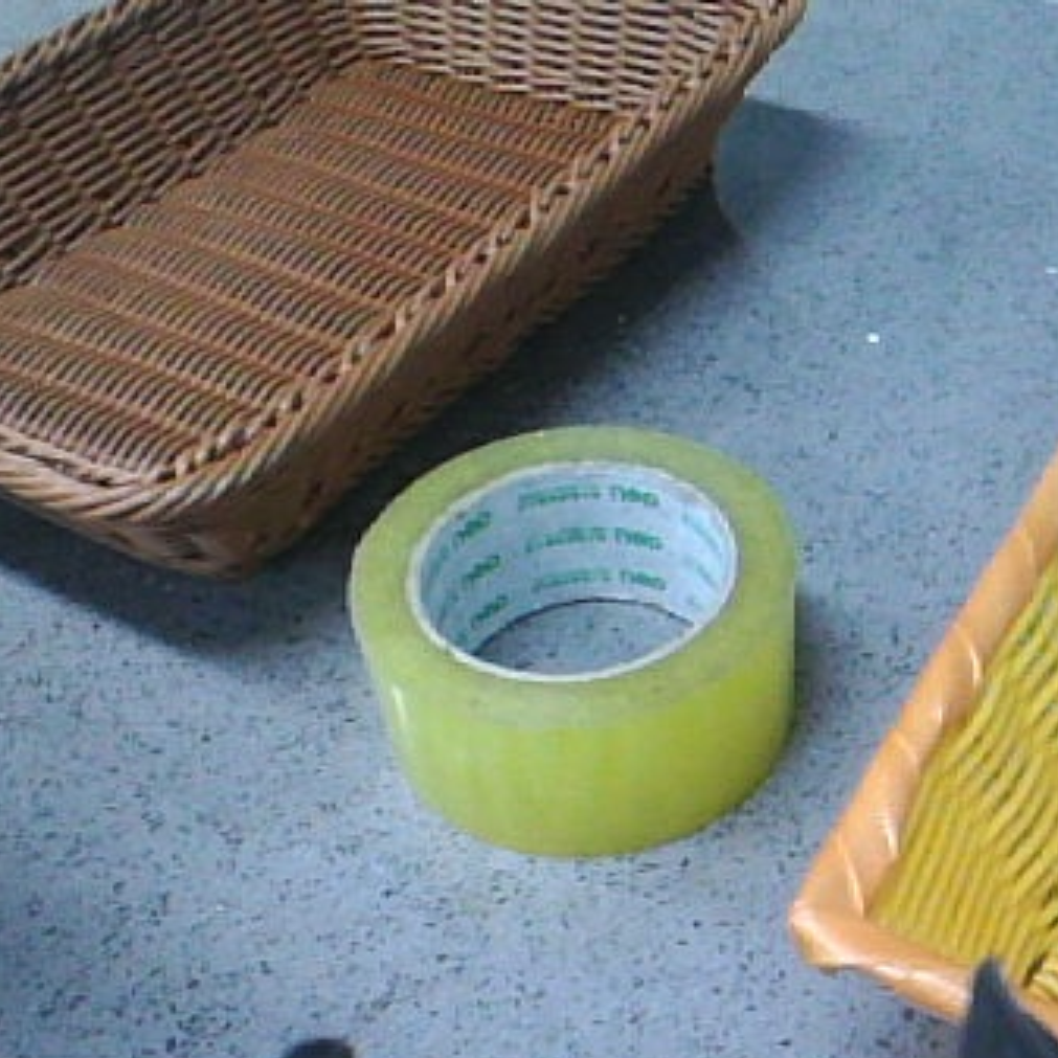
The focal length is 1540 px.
spatial distance the tape seen at (626,755) to the yellow basket seen at (1025,824) = 90 millimetres
the tape seen at (626,755) width = 104 millimetres
